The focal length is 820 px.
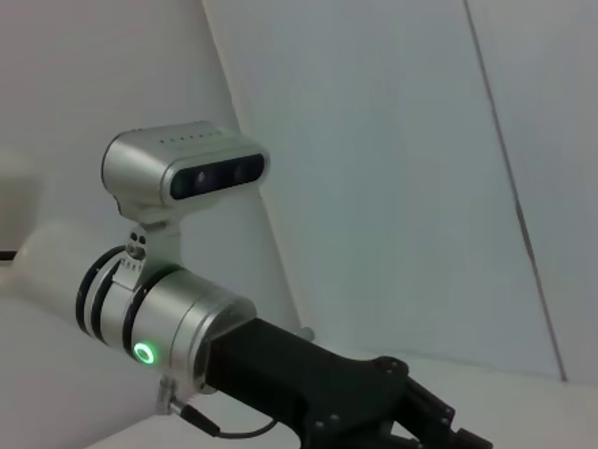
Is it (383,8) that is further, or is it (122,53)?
(122,53)

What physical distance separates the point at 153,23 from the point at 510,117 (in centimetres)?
50.8

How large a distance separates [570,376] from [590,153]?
0.199 meters

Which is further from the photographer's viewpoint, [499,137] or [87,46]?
[87,46]

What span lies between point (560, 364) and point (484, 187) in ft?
0.539

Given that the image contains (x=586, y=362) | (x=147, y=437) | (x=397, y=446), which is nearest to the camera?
(x=397, y=446)

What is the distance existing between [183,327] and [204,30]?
664 millimetres

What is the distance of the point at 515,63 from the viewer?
64.2 cm

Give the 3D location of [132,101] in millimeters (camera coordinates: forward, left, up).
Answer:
(987, 196, 145)

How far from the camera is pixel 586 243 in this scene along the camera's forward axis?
2.075 feet

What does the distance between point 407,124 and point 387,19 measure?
0.095 metres

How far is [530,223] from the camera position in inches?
26.54

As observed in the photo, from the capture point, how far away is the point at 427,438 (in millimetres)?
421

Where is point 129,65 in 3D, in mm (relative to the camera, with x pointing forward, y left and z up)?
(985, 198, 185)

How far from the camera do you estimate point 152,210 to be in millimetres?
455

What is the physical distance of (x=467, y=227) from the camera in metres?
0.737

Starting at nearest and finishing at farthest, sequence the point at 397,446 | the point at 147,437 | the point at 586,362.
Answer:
1. the point at 397,446
2. the point at 586,362
3. the point at 147,437

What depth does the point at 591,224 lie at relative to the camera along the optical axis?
2.040ft

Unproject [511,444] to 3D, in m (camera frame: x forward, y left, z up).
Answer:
(0.621, -0.163, -0.169)

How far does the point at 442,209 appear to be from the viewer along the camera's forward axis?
0.759 m

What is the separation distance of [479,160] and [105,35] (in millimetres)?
489

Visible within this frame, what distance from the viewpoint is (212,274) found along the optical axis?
1016 millimetres
